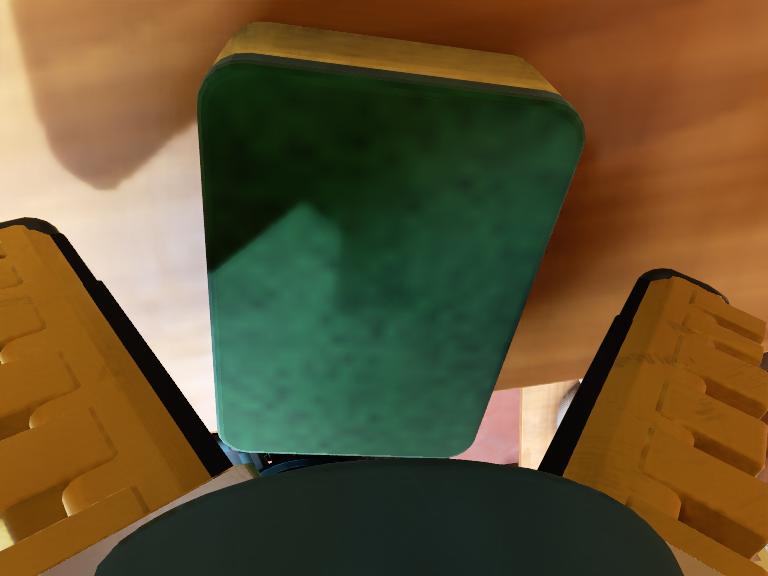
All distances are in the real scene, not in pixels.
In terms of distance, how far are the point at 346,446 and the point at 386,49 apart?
92mm

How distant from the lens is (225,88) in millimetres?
83

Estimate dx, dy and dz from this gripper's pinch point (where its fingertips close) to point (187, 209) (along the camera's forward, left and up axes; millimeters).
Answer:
(12, 42, 22)

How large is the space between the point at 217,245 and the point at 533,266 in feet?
0.198

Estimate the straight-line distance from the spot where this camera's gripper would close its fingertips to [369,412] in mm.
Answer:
29

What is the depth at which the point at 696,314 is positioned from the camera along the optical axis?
101 mm

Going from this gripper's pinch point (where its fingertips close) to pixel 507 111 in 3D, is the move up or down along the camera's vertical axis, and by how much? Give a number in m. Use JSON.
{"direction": "up", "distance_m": 0.032}

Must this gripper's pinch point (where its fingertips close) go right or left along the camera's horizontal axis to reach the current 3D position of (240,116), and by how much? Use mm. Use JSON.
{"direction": "left", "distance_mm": 18}

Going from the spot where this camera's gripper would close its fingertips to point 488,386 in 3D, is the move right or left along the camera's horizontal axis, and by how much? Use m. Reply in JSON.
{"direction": "right", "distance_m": 0.029}

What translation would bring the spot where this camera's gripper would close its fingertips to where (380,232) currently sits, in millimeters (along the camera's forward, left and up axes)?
(-18, -4, 14)

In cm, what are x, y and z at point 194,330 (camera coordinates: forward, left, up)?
(15.3, 5.3, -1.2)

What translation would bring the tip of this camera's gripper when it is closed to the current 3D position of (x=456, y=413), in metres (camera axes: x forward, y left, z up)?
(0.014, -0.022, -0.027)

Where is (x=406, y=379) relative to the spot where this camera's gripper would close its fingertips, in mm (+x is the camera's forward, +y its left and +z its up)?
(6, -10, -17)

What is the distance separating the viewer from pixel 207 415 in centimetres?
17.4

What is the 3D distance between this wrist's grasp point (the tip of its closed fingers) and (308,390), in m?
0.024

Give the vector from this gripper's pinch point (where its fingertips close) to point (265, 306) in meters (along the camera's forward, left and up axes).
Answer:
(-0.009, 0.019, 0.000)

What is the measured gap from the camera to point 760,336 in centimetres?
10.0

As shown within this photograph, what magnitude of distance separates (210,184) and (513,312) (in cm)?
6.5

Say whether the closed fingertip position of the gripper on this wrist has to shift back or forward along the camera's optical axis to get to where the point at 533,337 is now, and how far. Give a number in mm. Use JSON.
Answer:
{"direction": "forward", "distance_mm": 45}

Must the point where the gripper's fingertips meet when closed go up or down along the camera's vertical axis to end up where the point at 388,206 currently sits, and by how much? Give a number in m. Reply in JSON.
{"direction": "up", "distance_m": 0.018}
